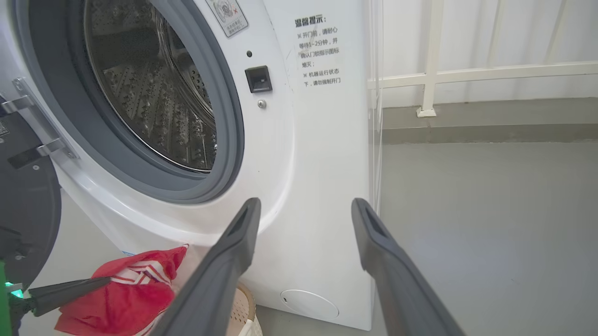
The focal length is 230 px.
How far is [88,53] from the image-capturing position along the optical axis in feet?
1.09

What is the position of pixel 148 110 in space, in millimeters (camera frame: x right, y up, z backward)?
(-357, 136, -529)

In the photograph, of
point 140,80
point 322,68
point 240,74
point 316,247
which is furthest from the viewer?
point 140,80

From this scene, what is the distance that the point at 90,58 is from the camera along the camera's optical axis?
339 millimetres

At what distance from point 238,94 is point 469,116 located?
0.93 metres

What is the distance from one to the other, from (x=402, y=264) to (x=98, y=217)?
22.74 inches

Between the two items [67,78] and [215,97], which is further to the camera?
[67,78]

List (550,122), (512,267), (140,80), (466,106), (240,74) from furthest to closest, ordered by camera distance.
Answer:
(466,106), (550,122), (140,80), (512,267), (240,74)

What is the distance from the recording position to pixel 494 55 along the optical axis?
2.441 feet

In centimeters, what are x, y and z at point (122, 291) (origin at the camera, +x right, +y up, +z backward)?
(-23.1, -16.2, -28.6)

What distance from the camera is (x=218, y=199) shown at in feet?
1.06

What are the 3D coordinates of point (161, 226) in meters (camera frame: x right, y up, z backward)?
(-0.247, -0.105, -0.404)

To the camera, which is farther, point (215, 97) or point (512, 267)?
point (512, 267)

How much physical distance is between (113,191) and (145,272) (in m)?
0.18

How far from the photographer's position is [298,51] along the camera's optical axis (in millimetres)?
162

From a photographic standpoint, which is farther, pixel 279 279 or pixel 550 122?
pixel 550 122

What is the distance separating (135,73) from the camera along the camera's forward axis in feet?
1.64

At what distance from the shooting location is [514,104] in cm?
84.4

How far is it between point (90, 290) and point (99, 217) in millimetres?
236

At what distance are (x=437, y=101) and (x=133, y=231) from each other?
1116 millimetres

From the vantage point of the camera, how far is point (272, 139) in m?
0.23

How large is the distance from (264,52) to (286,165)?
4.26 inches

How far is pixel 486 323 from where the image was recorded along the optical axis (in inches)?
14.54
